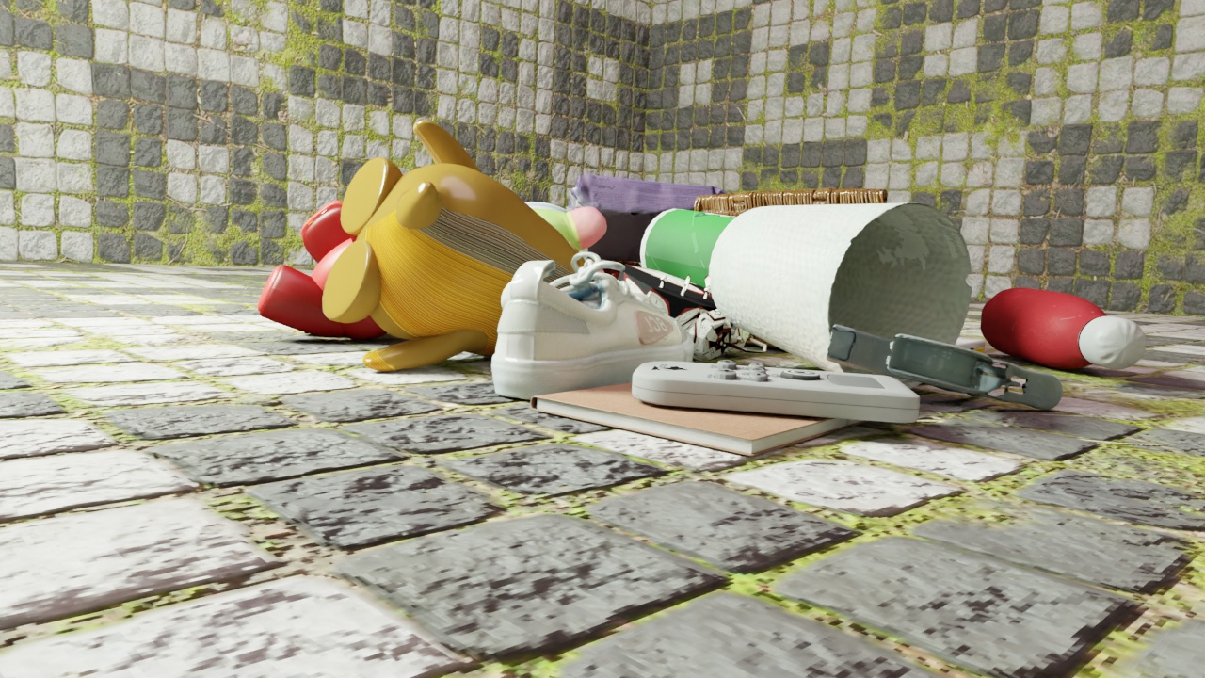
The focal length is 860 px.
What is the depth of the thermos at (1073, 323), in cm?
82.2
